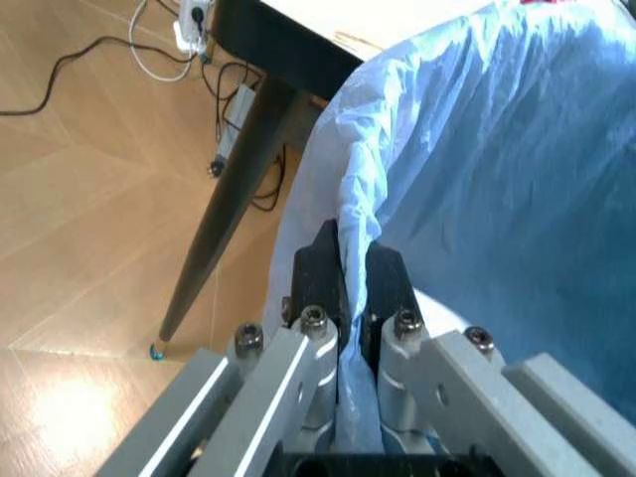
Judging from the image, how far is the black table leg seen at [229, 199] from the point at [595, 109]?
About 34.3 cm, straight-line.

Estimate the distance that separates the point at [42, 189] and the point at [600, 384].
Estimated: 100.6 cm.

Between the point at [70, 366] and the black table leg seen at [229, 199], which is further from where the shot was taken?
The point at [70, 366] is the more distant one.

The point at [522, 208] is how far from the camera?
I'd say 19.6 cm.

How far into the scene is the point at [260, 272], counting from the camera?
94.3 cm from the camera.

How far is the point at [600, 384] from where the picture was taken?
It's roughly 19.9 cm from the lens.

What's the distance to the point at [595, 109] from the camera position?
It's roughly 16.0 cm from the lens.

